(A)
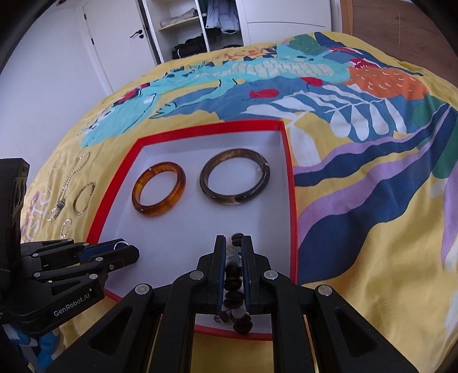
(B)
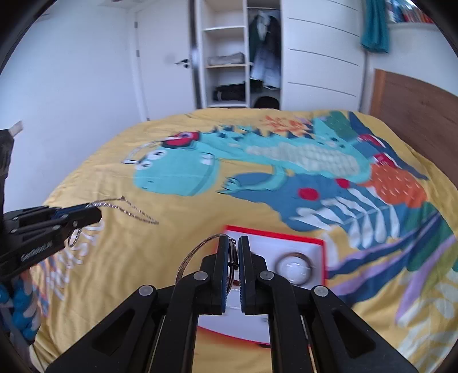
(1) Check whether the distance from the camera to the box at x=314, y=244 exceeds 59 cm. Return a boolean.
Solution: False
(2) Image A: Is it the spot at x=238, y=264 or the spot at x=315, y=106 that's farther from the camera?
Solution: It would be the spot at x=315, y=106.
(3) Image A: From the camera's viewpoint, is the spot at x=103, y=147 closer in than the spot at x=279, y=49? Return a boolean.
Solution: True
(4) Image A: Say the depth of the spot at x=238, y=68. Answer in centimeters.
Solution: Maybe 44.7 cm.
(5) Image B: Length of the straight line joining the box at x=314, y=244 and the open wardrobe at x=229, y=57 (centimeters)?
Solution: It comes to 165.7 cm.
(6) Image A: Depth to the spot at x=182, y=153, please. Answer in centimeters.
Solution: About 22.9 cm.
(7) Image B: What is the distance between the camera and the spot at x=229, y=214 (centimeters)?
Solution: It's roughly 41.4 cm from the lens.
